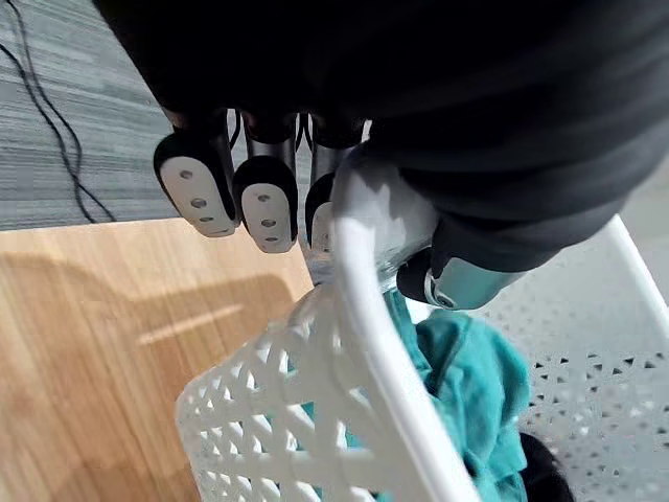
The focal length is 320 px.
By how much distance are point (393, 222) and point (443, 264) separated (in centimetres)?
2.5

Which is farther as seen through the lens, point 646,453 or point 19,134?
point 19,134

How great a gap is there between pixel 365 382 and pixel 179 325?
8.68 inches

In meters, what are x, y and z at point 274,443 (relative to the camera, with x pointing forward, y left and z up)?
(0.099, 0.021, -0.057)

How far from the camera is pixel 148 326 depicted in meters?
0.224

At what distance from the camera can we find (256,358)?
103 millimetres

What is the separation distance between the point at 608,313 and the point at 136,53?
0.284 meters

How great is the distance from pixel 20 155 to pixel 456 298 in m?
0.973

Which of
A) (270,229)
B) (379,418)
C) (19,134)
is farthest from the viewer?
(19,134)

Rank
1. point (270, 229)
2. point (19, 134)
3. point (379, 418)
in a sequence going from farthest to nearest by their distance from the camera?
point (19, 134) > point (270, 229) > point (379, 418)

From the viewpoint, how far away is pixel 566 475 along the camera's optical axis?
0.769 ft

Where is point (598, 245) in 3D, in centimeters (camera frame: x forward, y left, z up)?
(21.0, -17.2, 1.1)

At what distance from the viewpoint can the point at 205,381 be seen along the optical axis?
0.143 meters

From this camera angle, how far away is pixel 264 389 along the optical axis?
99mm

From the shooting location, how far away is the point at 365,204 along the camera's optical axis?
63 mm

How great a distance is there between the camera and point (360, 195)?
0.205 feet

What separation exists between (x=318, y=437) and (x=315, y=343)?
26 millimetres

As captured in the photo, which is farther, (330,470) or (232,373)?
(232,373)

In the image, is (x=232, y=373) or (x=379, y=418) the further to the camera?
(x=232, y=373)

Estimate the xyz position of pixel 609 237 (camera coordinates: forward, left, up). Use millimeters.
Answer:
(206, -176, 15)

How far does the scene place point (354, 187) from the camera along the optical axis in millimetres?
63

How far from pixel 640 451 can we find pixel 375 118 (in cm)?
30.4

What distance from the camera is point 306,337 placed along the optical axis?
0.077 metres
